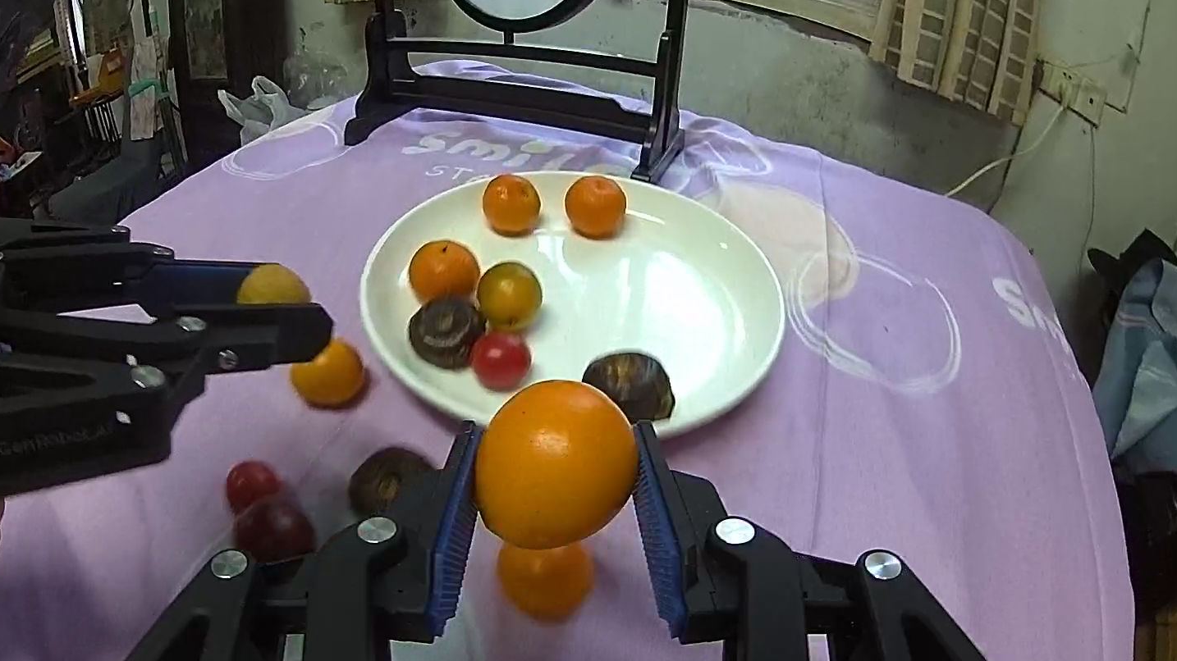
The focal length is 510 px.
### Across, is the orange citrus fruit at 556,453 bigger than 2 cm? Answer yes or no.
Yes.

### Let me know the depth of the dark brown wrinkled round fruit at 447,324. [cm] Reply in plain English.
The dark brown wrinkled round fruit at 447,324 lies at roughly 26.7 cm from the camera.

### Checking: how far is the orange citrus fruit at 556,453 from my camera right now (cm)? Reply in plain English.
From the viewpoint of this photo, the orange citrus fruit at 556,453 is 9.8 cm away.

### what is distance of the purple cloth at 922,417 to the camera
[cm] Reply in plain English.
The depth of the purple cloth at 922,417 is 24.6 cm.

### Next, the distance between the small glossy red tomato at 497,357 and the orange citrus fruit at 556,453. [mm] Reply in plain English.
Between the small glossy red tomato at 497,357 and the orange citrus fruit at 556,453, the distance is 155 mm.

